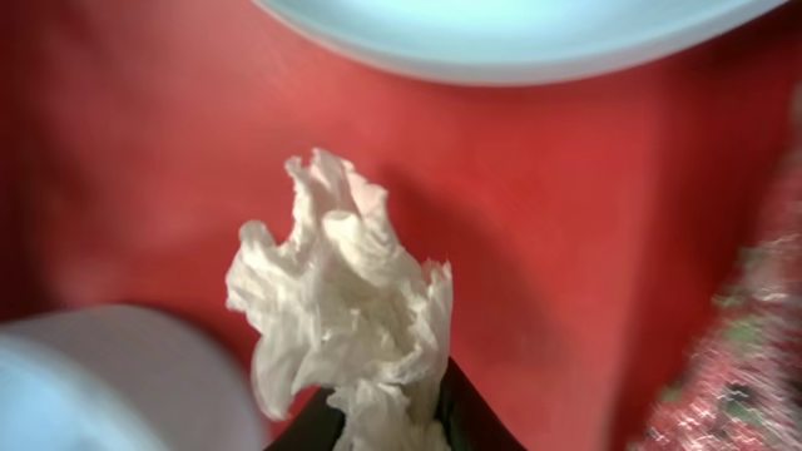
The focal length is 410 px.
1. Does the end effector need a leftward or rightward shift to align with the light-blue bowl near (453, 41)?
right
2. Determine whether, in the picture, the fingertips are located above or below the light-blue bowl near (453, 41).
below
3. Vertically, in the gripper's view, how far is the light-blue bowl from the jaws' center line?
up: 7.0 cm
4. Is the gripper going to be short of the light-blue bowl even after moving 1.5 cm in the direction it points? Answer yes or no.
yes
